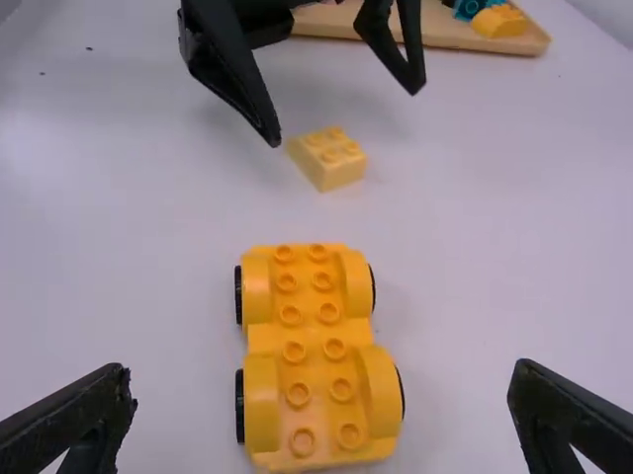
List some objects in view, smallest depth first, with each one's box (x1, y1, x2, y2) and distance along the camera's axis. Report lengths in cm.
yellow toy car base: [235, 244, 405, 472]; 14.2 cm
yellow building block: [287, 126, 367, 192]; 22.8 cm
yellow building block: [471, 3, 528, 39]; 41.5 cm

